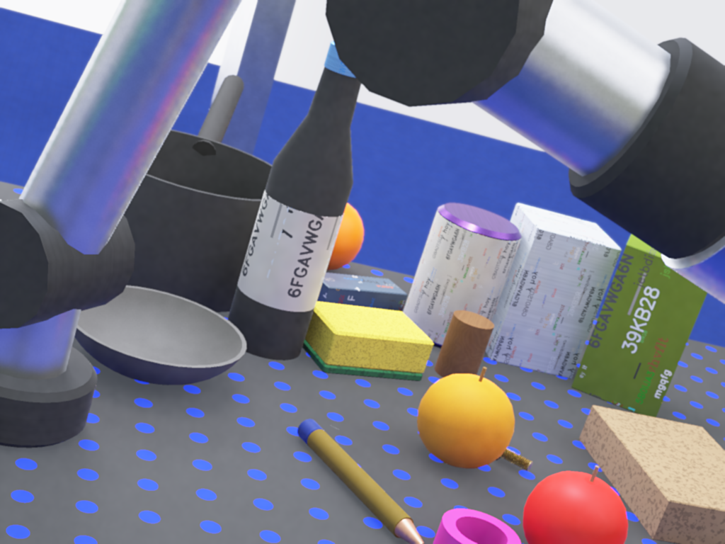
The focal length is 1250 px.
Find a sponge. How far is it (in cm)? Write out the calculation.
Position in the image: (366, 342)
Opposite edges: (306, 335), (430, 350)
Apparent size = sqrt((430 - 306)**2 + (350 - 335)**2) = 125 px
Real size ~ 9.6 cm
Depth = focal length * real size / apparent size = 1250 * 9.6 / 125 = 96.0 cm
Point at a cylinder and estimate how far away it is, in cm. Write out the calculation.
Position in the image: (464, 344)
Opposite edges: (444, 339), (484, 354)
Apparent size = sqrt((484 - 444)**2 + (354 - 339)**2) = 43 px
Real size ~ 3.3 cm
Depth = focal length * real size / apparent size = 1250 * 3.3 / 43 = 95.9 cm
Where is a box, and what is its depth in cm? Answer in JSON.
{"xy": [362, 292], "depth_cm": 107.0}
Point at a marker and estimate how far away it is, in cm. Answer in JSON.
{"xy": [359, 482], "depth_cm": 75.5}
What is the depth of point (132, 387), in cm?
81.0
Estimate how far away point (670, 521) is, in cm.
82.7
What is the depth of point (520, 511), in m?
0.810
